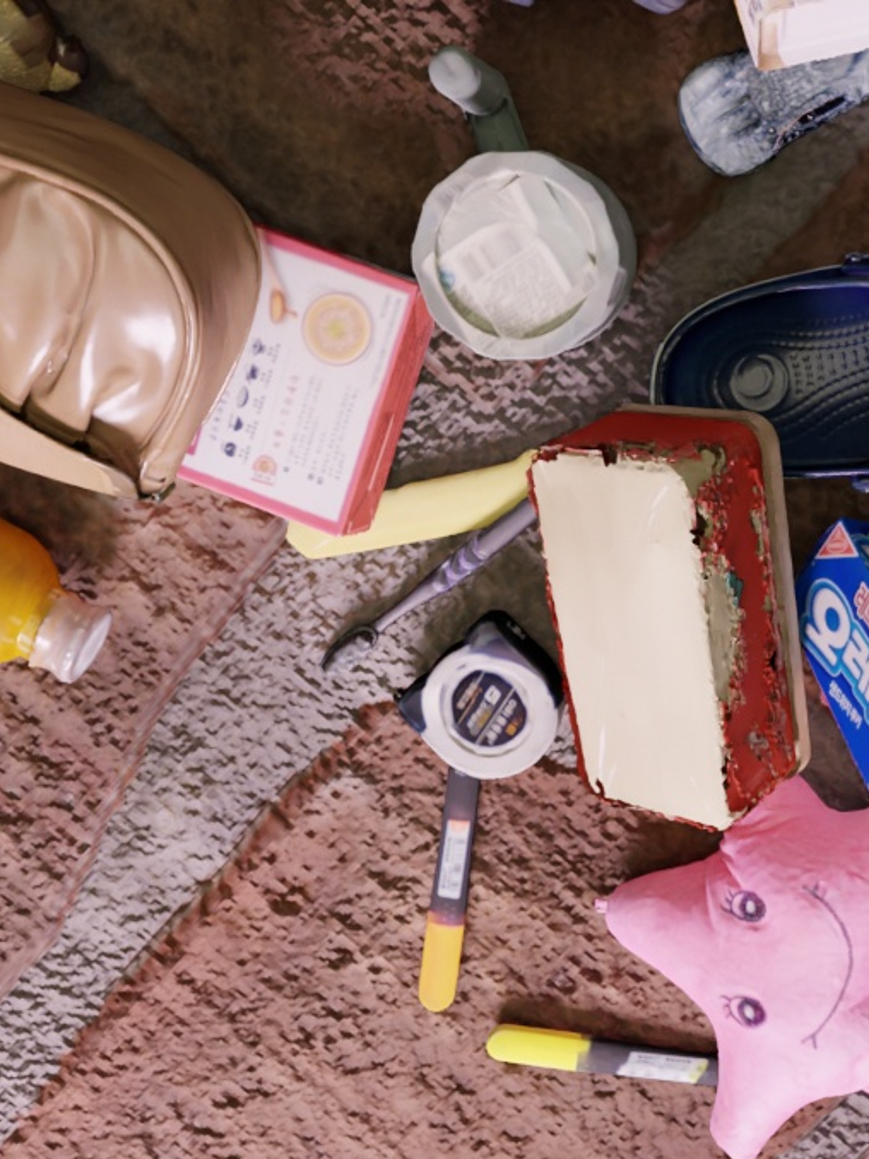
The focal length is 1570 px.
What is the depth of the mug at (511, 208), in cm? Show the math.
Edges: (476, 55), (477, 354)
Real size across the line of sight: about 12.0 cm
Apparent size = sqrt((477 - 476)^2 + (354 - 55)^2) = 299 px
Depth = focal length * real size / apparent size = 1570 * 12.0 / 299 = 63.0 cm
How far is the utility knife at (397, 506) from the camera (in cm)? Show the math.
Edges: (290, 545), (528, 478)
Real size across the line of sight: about 11.1 cm
Apparent size = sqrt((528 - 290)^2 + (545 - 478)^2) = 247 px
Depth = focal length * real size / apparent size = 1570 * 11.1 / 247 = 70.6 cm
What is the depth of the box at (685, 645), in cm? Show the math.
Edges: (644, 405), (696, 826)
Real size across the line of sight: about 17.6 cm
Apparent size = sqrt((696 - 644)^2 + (826 - 405)^2) = 424 px
Depth = focal length * real size / apparent size = 1570 * 17.6 / 424 = 65.2 cm
